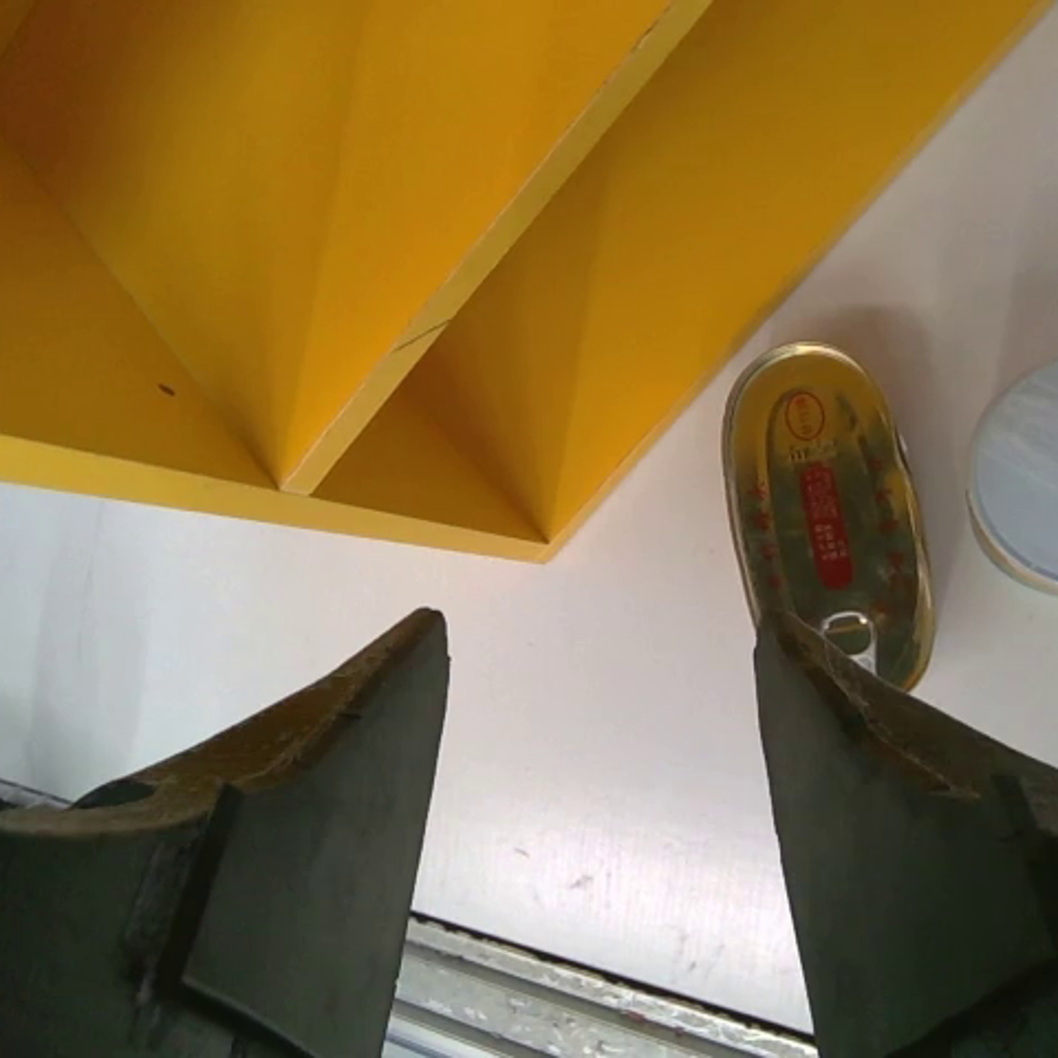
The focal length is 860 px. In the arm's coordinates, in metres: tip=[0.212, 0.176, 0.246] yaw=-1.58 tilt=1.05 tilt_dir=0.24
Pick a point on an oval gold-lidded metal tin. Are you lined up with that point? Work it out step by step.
Oval gold-lidded metal tin: at (825, 512)
Where the gripper would land if lowered vertically: (812, 623)
Offset right in the image ~ 0.012 m
Offset up in the image ~ 0.043 m
Image right, in the arm's axes = (cos(yaw), sin(yaw)) = (cos(-1.58), sin(-1.58)) = (-0.009, -1.000)
Image up, in the arm's axes = (-sin(yaw), cos(yaw)) = (1.000, -0.009)
Move = offset right * image right + offset up * image up = 0.012 * (-0.009, -1.000) + 0.043 * (1.000, -0.009) = (0.043, -0.012) m
Goal = tip + move = (0.212, 0.176) + (0.043, -0.012) = (0.255, 0.164) m
Length of the move = sqrt(0.043**2 + (-0.012)**2) = 0.045 m
Lined up (within 0.02 m)? 0.045 >= 0.02, so no
